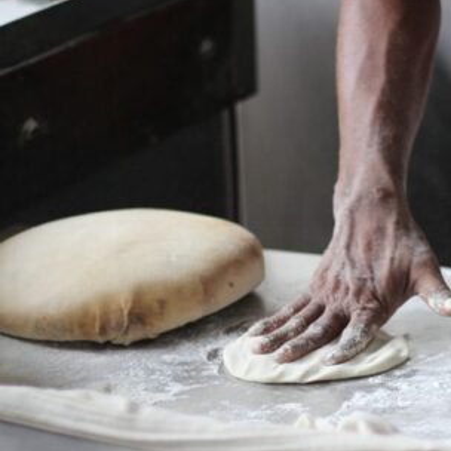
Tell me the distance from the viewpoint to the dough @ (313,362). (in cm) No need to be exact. Estimated at 186 cm.
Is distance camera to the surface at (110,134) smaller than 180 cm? Nope.
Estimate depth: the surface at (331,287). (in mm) I'd say 1965 mm.
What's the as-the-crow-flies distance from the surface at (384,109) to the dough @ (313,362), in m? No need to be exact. Best guess: 0.35 m.
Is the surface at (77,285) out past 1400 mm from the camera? Yep.
